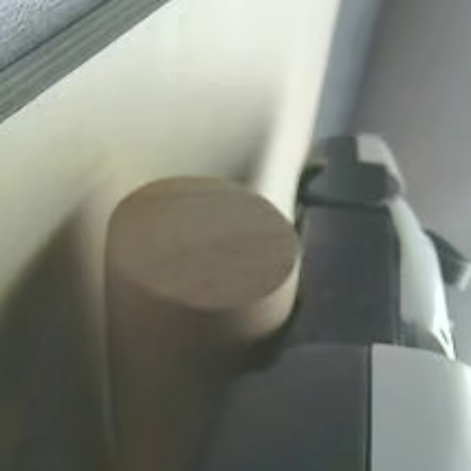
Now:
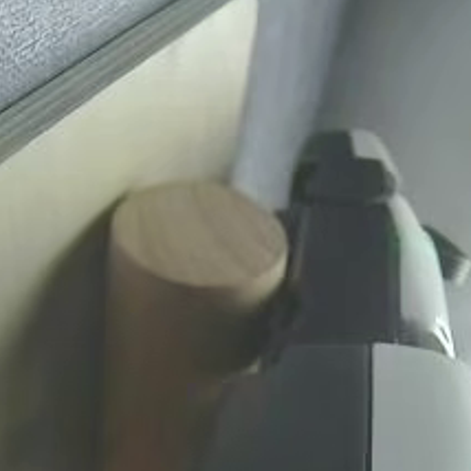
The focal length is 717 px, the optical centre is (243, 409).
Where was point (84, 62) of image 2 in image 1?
out of view
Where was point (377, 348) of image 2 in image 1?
on the gripper
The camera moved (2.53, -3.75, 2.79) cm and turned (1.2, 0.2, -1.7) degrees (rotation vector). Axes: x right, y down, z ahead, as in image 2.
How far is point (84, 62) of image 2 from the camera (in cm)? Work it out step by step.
Match in image 1: out of view, so can't triangulate
Depth ≈ 9.4 cm
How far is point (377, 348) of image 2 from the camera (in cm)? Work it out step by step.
Match in image 1: it moves with the camera, so can't triangulate
Depth ≈ 7.7 cm
